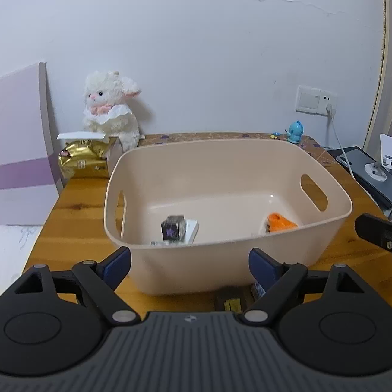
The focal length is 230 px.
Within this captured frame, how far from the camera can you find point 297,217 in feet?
1.20

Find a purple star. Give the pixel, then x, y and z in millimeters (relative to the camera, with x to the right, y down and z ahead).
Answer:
[173,231], at (-29, 46, 287)

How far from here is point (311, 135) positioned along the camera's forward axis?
2.368 ft

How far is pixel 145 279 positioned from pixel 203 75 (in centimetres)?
56.1

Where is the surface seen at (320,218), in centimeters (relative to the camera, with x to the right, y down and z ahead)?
(18.8, 3.4, 30.5)

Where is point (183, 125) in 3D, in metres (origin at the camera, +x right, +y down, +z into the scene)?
(-0.038, -0.217, 0.670)

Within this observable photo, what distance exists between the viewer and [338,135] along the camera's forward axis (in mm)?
727

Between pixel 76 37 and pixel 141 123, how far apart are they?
0.35 m

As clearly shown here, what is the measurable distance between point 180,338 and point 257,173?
378 mm

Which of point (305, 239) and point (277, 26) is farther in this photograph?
point (277, 26)

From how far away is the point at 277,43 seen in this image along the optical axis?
52.3 centimetres

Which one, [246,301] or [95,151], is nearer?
[246,301]

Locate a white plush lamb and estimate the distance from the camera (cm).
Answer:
(110, 108), 49.9 cm

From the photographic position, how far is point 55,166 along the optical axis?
0.61 meters

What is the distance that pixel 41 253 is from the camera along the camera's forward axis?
0.31 m

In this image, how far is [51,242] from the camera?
330mm

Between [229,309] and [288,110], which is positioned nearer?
[229,309]

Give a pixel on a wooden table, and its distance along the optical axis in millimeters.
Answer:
(76, 208), 401 millimeters

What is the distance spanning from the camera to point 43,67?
469 mm

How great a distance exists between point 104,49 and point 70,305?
0.66 meters

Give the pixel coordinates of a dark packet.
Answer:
(231,299)
